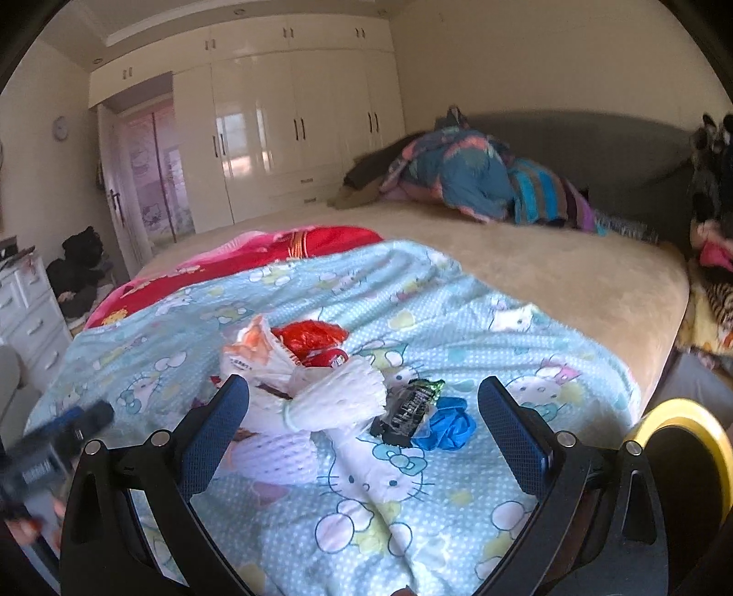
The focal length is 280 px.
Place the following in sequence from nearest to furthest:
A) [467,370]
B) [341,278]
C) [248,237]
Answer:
1. [467,370]
2. [341,278]
3. [248,237]

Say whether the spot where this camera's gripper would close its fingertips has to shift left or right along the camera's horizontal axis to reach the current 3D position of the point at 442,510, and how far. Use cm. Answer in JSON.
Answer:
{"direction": "right", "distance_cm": 5.7}

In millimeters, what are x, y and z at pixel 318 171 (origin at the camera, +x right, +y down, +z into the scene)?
(-467, -1307, 2610)

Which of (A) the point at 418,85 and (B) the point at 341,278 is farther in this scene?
(A) the point at 418,85

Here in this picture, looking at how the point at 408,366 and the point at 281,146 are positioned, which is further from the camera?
the point at 281,146

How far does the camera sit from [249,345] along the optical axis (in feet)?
0.842

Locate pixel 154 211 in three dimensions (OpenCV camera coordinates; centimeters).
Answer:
(-265.3, -112.1, 267.8)

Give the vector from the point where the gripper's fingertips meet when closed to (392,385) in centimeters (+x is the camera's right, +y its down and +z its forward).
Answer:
(3.1, 6.2, 18.5)

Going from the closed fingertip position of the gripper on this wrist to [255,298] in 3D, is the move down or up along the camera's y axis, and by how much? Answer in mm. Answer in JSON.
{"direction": "up", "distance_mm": 40}

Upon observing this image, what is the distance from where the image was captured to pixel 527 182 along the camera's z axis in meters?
0.906

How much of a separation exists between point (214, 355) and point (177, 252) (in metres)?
1.136

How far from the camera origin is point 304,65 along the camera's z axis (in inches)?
80.69

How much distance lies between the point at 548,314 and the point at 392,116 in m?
3.054

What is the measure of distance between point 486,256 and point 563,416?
0.534m

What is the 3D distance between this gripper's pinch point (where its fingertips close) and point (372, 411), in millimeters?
62

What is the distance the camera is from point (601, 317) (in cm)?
36.4

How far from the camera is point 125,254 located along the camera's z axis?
1948 mm

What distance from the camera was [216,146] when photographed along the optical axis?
2.083m

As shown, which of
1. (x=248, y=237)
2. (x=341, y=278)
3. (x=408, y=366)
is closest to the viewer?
(x=408, y=366)

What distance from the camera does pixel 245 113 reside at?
205.8 cm

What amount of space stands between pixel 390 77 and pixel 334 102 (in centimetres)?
77.5

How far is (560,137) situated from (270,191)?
2470 millimetres

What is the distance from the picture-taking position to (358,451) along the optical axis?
0.696ft

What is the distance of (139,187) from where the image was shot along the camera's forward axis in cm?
243.1

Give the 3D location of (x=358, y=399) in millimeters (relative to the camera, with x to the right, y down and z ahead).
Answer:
(-4, 64, 176)

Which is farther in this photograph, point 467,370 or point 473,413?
point 467,370

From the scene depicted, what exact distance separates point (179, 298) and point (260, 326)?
39.2cm
